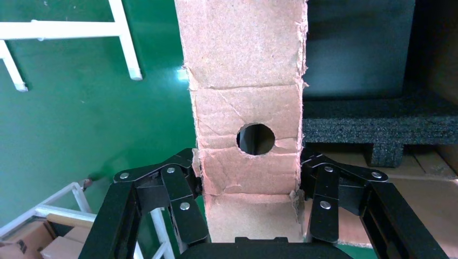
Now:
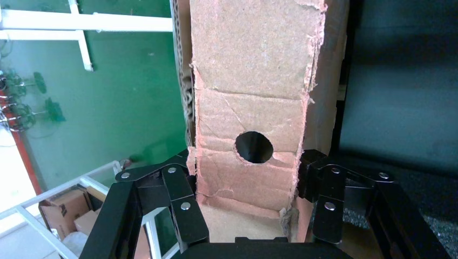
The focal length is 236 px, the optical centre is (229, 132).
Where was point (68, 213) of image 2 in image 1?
[29, 249]
